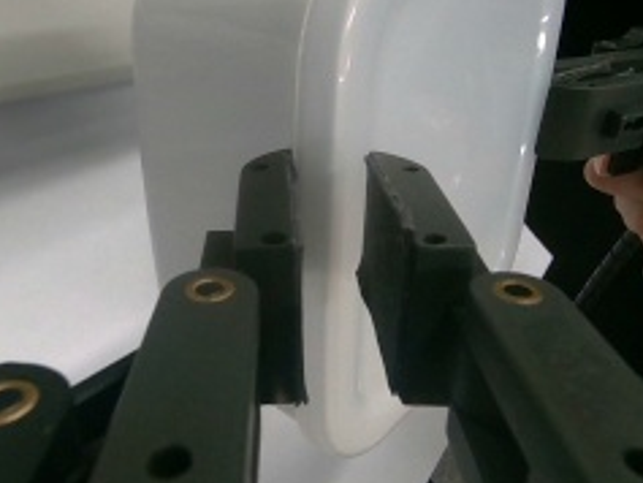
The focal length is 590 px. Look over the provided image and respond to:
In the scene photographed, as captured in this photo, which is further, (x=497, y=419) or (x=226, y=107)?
(x=226, y=107)

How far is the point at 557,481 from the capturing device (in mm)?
54

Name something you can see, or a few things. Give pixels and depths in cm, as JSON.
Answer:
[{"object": "white container", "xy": [354, 137], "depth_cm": 11.8}]

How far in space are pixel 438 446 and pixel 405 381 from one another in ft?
0.96

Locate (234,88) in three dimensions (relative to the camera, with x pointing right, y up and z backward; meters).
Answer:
(-0.020, 0.036, -0.135)

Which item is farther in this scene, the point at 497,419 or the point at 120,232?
the point at 120,232

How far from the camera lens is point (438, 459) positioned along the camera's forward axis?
35.5cm

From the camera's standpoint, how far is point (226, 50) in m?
0.13

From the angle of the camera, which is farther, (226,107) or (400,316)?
(226,107)

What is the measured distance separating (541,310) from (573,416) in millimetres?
19

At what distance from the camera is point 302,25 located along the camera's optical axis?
0.385 ft

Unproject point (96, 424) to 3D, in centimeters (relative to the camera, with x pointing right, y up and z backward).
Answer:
(-2.6, -2.1, -6.7)

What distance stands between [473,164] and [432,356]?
10.9cm

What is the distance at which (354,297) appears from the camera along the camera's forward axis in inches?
5.25

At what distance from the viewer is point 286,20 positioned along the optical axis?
12.1 cm

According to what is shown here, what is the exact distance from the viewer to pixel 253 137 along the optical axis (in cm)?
13.6

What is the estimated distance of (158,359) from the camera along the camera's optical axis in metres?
0.06

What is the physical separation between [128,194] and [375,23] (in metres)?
0.23
